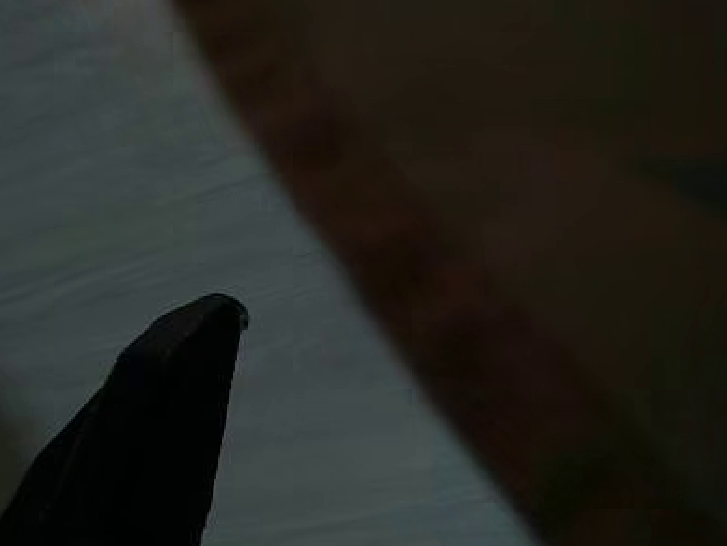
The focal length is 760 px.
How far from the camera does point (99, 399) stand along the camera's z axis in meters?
0.08

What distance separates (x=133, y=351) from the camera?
0.09 meters

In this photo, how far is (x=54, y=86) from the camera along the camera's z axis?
0.43 metres

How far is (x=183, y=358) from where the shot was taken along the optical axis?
91mm
